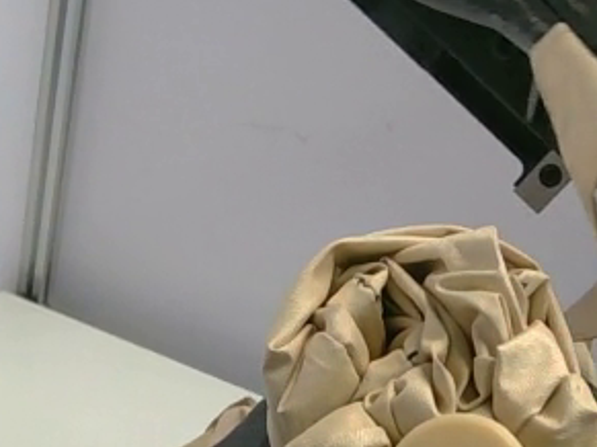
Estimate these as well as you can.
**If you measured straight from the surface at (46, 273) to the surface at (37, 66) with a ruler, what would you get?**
25.7 cm

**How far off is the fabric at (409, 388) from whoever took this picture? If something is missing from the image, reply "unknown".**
9.2 cm

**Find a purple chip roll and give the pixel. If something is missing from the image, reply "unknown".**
unknown

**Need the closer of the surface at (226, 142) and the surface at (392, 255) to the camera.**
The surface at (392, 255)

